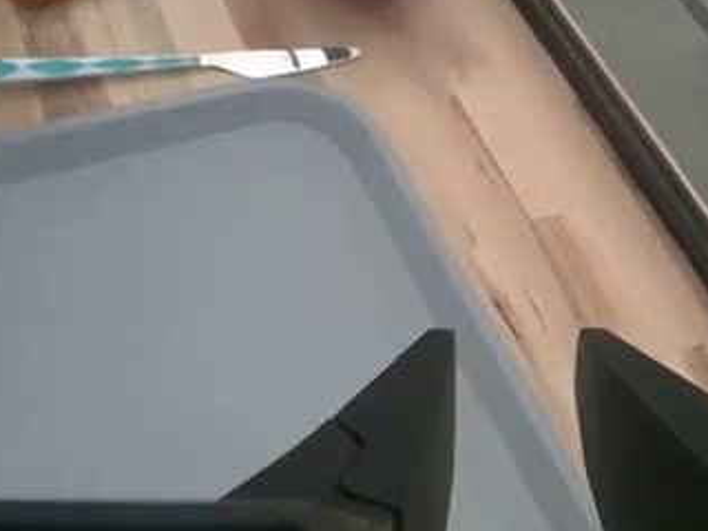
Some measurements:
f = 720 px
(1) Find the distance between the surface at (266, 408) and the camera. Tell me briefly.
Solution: The camera is 0.383 m from the surface at (266, 408).
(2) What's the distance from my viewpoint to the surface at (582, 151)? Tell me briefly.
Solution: 0.508 m.
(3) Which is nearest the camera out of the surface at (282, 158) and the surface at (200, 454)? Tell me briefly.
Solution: The nearer one is the surface at (200, 454).
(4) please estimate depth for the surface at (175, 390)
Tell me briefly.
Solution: 0.381 m from the camera.
